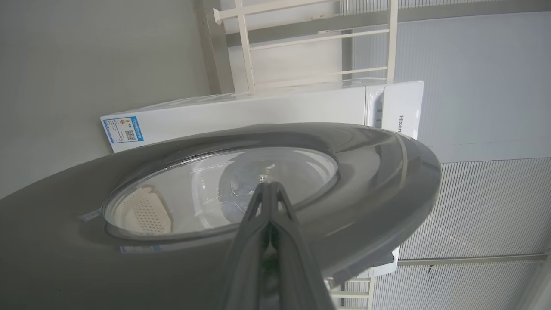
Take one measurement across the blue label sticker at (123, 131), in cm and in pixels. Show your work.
Physical size ≈ 6.9 cm
Endpoints: (122, 117), (124, 142)
Size in pixels = sqrt((124 - 122)^2 + (142 - 117)^2) = 25 px
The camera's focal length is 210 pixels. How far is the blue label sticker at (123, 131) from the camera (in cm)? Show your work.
Distance from the camera = focal length * physical size / size in pixels = 210 * 6.9 / 25 = 58.0 cm
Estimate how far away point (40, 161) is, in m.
0.403
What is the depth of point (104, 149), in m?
0.547
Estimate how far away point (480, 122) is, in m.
1.049
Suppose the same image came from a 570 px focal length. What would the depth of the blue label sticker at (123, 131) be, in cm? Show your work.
Distance from the camera = focal length * physical size / size in pixels = 570 * 6.9 / 25 = 157.3 cm
